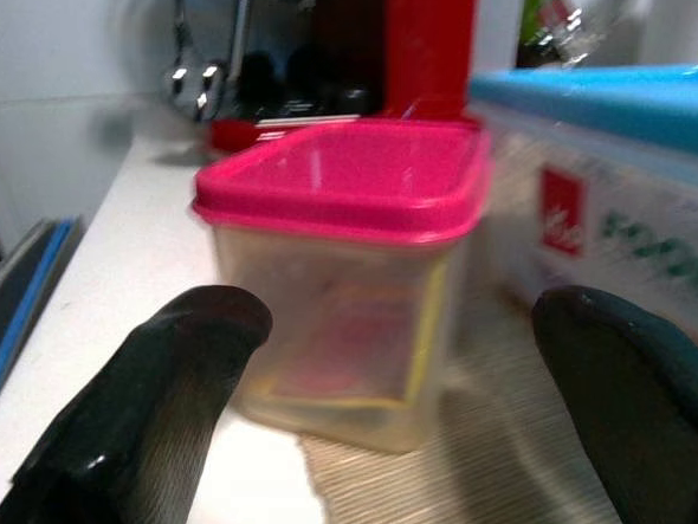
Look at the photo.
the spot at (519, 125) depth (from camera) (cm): 14.4
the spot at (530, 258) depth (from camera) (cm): 15.1
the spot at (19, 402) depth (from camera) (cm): 14.4
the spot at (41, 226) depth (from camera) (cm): 49.6
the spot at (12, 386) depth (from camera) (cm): 15.1
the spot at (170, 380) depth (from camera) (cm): 6.4
